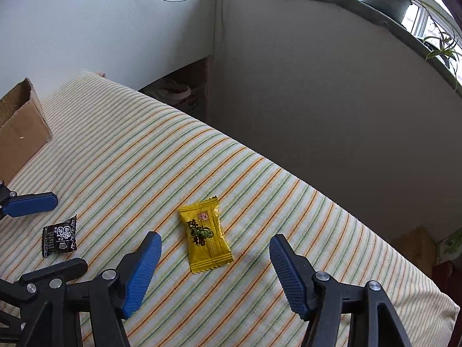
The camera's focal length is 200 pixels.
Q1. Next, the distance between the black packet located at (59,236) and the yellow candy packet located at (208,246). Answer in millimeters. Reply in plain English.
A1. The direct distance between the black packet located at (59,236) and the yellow candy packet located at (208,246) works out to 114 millimeters.

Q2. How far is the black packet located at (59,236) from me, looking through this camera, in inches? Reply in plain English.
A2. The black packet located at (59,236) lies at roughly 4 inches from the camera.

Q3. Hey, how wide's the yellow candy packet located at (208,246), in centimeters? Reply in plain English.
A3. Measured across, the yellow candy packet located at (208,246) comes to 2 centimeters.

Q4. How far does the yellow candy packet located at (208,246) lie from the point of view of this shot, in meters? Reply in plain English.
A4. The distance from the camera to the yellow candy packet located at (208,246) is 0.12 meters.

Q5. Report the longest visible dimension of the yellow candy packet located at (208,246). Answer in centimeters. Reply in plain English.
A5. Taking its longest dimension, the yellow candy packet located at (208,246) measures about 5 centimeters.

